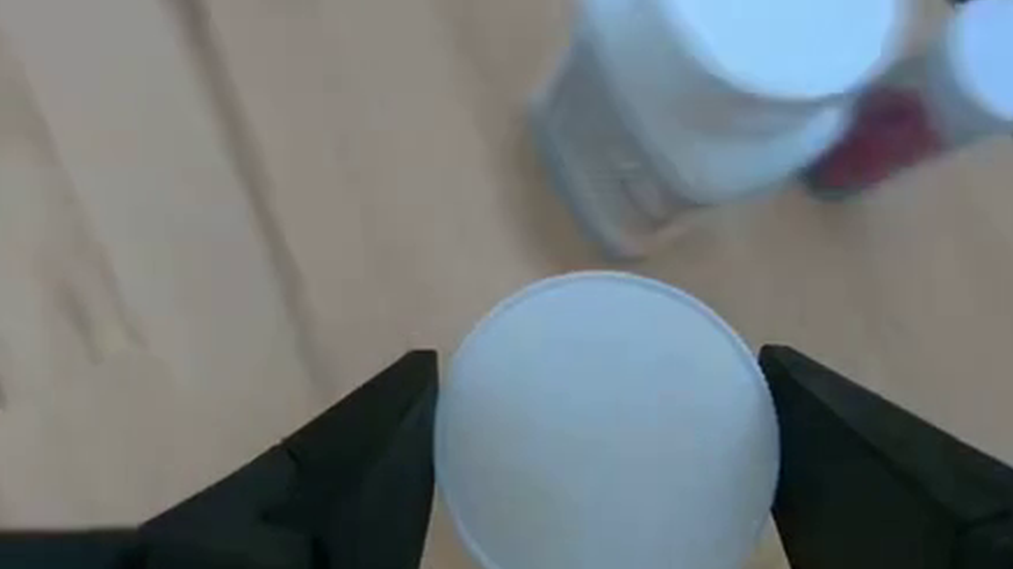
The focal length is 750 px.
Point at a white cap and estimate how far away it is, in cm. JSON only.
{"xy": [605, 409], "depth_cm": 9.3}
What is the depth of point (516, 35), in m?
0.193
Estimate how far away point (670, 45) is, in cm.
10.9
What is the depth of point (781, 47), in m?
0.106
